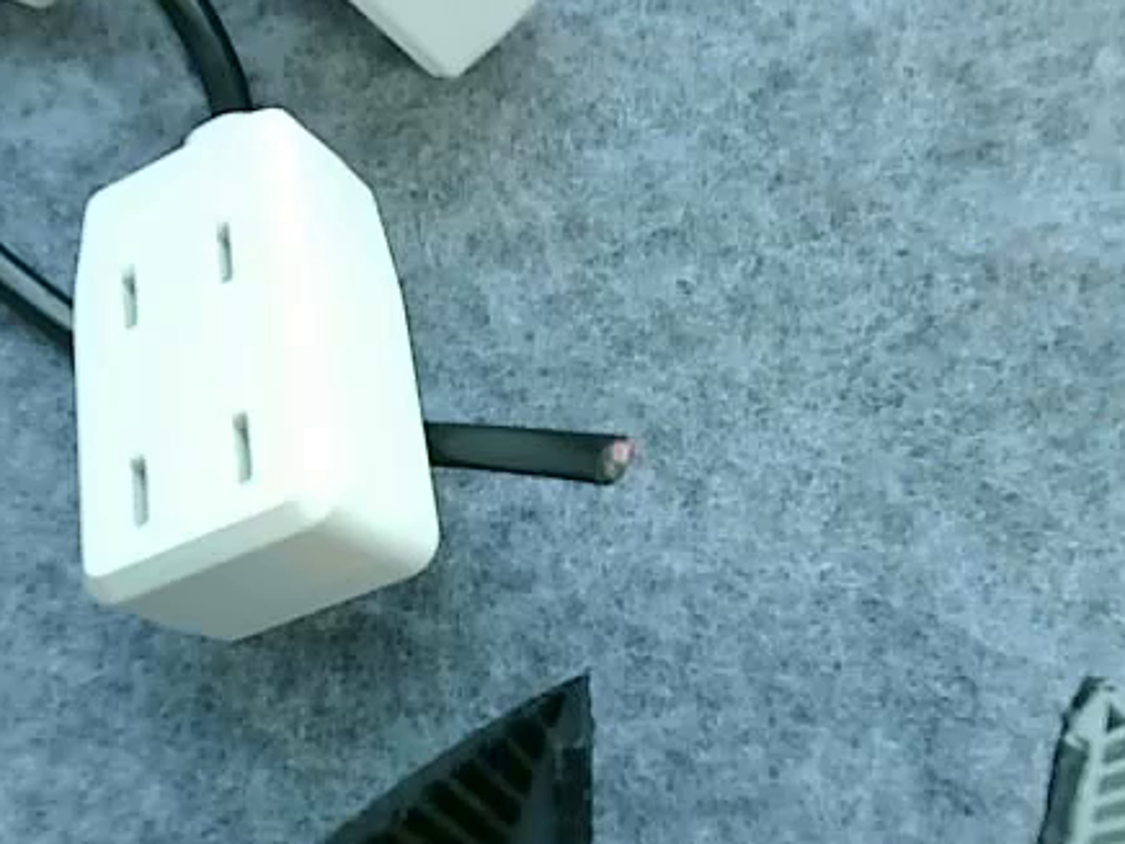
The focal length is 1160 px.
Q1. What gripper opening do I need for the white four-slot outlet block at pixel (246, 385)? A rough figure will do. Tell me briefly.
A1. I'd estimate 1 inch.

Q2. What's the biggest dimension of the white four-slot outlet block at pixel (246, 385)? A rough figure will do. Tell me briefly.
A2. Best guess, 2 inches.

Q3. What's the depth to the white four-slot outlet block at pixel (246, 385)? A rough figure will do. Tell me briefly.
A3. Roughly 4 inches from the viewpoint.

